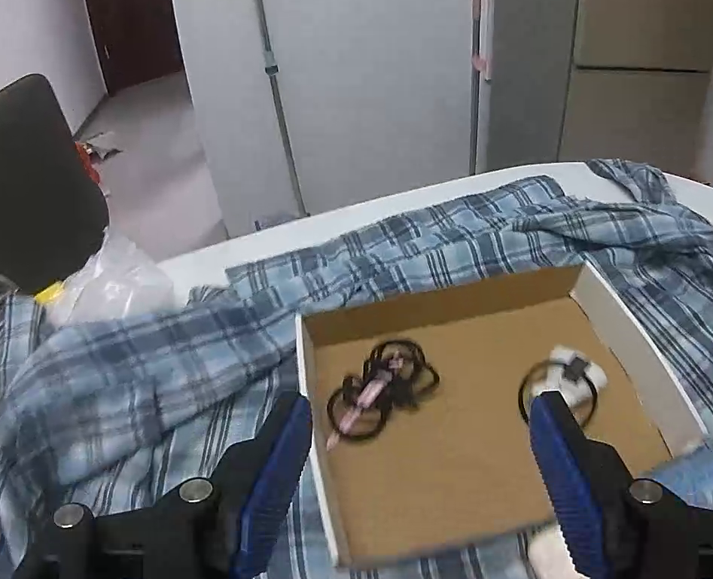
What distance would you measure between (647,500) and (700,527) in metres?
0.013

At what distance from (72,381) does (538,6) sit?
124.1cm

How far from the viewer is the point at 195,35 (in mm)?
1111

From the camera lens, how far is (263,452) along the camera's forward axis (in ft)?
0.305

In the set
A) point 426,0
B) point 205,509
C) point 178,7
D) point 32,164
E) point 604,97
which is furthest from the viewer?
point 426,0

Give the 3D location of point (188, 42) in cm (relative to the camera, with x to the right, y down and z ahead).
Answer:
(-49.9, -68.6, 111.8)

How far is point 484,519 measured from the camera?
0.251 m

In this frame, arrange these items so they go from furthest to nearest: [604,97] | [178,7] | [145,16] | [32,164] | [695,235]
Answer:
[145,16], [178,7], [604,97], [32,164], [695,235]

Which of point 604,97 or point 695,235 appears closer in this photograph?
point 695,235

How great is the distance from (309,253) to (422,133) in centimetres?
116.4

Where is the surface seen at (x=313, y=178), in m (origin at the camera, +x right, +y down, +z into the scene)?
(-0.147, -0.367, 1.503)

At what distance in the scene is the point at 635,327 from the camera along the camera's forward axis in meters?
0.294

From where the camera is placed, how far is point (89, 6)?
280.5 cm

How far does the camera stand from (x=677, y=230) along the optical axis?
0.359 meters

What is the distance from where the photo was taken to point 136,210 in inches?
79.39

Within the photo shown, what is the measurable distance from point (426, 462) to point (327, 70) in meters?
1.248

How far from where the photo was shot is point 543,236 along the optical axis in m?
0.426

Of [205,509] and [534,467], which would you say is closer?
[205,509]

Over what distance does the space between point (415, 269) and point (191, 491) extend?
1.127 feet

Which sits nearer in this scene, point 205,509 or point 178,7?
point 205,509

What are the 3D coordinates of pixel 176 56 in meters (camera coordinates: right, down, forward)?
(-1.559, -1.895, 3.302)

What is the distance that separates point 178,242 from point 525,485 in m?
1.777

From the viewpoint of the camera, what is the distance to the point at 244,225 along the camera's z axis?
1580 millimetres
